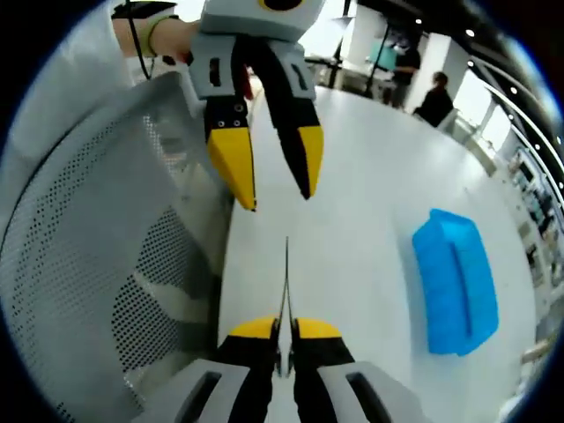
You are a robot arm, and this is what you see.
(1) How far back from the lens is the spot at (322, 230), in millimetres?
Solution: about 193 millimetres
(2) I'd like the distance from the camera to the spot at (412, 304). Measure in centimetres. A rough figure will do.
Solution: about 15 centimetres
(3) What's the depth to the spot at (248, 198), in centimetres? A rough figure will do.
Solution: about 10 centimetres
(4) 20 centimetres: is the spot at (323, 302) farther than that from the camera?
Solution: no
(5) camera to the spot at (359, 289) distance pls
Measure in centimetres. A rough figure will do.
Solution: about 16 centimetres
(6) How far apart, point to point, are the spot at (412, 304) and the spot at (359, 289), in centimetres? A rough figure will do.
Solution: about 7 centimetres
